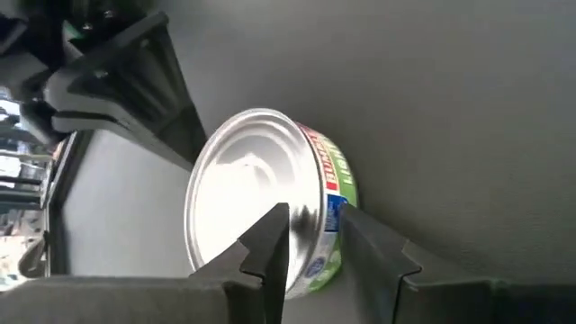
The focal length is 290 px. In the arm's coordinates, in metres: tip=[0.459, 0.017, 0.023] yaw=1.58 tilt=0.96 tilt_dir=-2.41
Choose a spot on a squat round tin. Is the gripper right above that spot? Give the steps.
Squat round tin: pixel (268, 162)
Spot straight below the gripper: (317, 215)
Gap right in the image ≈ -0.017 m
Gap up in the image ≈ 0.022 m
Image right, in the arm's axes = (cos(yaw), sin(yaw)) = (cos(1.58), sin(1.58)) = (-0.009, 1.000)
Image up, in the arm's axes = (-sin(yaw), cos(yaw)) = (-1.000, -0.009)
Move = gap right × image right + gap up × image up = -0.017 × (-0.009, 1.000) + 0.022 × (-1.000, -0.009) = (-0.022, -0.017) m
New position = tip + move = (0.459, 0.017) + (-0.022, -0.017) = (0.437, 0.000) m
Length of the move = √((-0.022)² + (-0.017)²) = 0.028 m
Lined up (within 0.02 m)? 0.028 ≥ 0.02, so no
